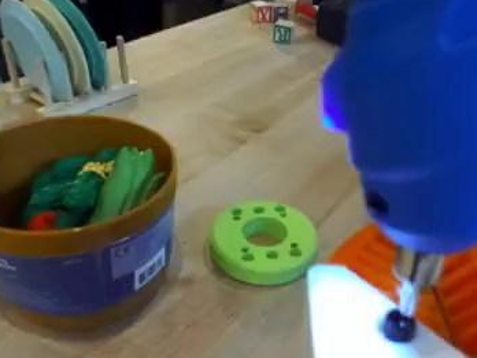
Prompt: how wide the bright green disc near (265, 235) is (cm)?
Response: 8.5

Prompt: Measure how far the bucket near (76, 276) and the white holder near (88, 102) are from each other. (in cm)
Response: 34.6

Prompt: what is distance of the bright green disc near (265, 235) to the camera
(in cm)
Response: 42.8

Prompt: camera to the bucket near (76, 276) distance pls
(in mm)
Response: 293

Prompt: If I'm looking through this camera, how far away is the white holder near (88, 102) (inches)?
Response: 22.8

